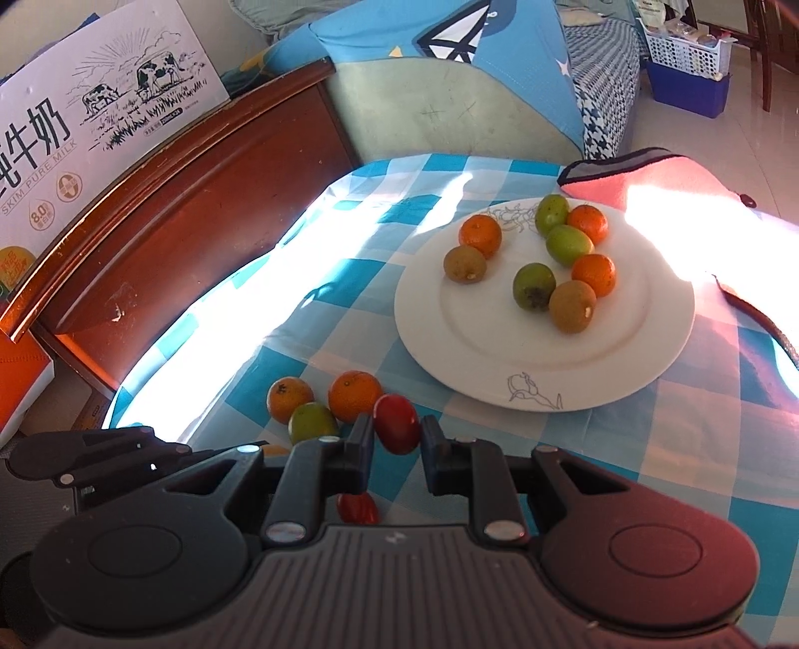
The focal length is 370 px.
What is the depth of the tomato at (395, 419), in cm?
14.6
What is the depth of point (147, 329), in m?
0.32
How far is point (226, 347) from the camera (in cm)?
31.8
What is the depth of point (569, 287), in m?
0.19
